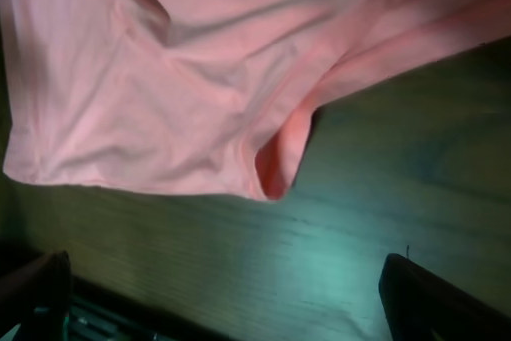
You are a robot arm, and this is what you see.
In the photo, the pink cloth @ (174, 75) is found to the left of the gripper.
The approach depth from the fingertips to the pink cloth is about 21 centimetres.
